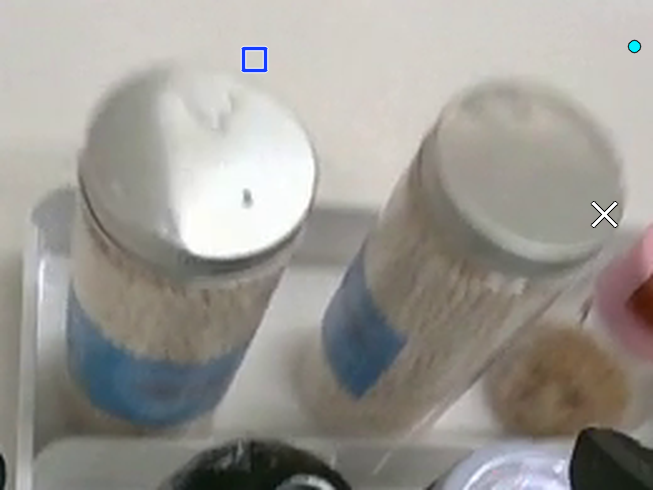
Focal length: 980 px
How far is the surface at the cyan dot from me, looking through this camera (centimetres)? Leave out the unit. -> 55.5
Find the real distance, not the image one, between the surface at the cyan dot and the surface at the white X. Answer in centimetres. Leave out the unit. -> 31.8
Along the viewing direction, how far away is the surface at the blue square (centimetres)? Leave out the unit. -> 47.1
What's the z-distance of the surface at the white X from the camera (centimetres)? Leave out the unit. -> 26.9
